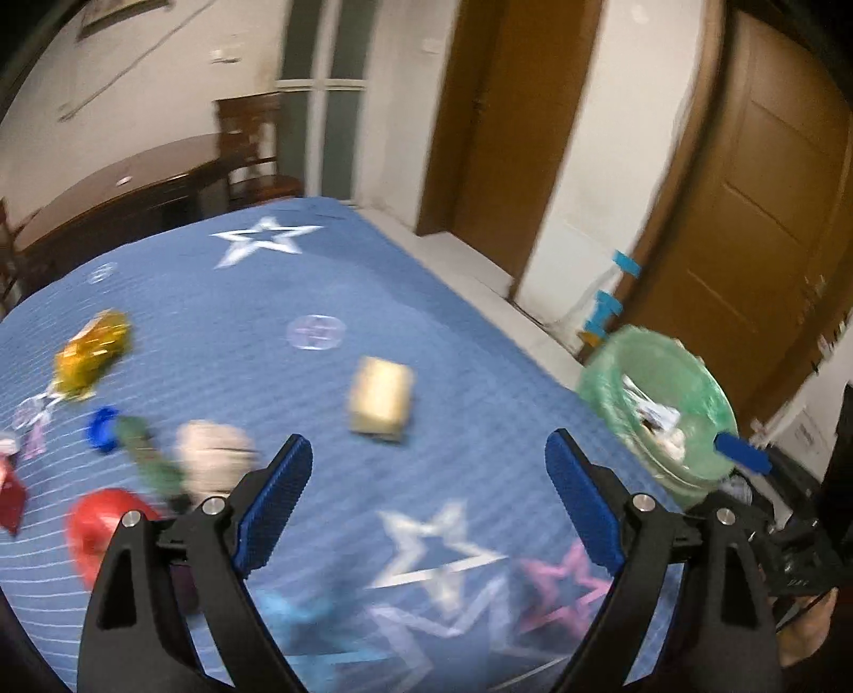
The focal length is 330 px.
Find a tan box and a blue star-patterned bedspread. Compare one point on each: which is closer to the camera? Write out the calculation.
Tan box: pixel (381, 400), depth ~ 19.5 cm
Blue star-patterned bedspread: pixel (320, 277), depth ~ 31.6 cm
Depths: 19.5 < 31.6
Closer to the camera: tan box
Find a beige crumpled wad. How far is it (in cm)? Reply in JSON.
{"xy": [214, 453], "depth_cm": 14.0}
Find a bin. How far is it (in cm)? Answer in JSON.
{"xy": [603, 384], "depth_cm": 31.0}
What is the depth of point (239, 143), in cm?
87.1
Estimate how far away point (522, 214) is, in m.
1.62
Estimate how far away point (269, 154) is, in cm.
151.0
